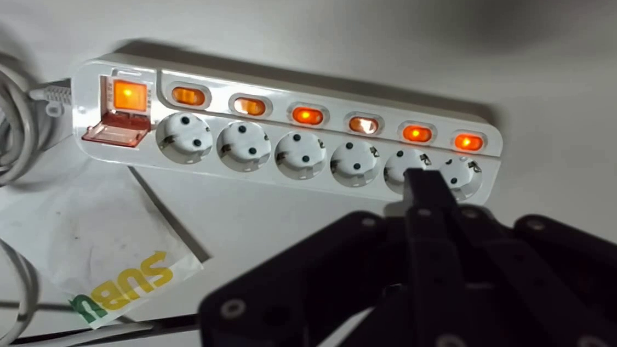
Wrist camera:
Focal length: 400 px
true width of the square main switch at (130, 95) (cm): 2
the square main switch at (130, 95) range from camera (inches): 11
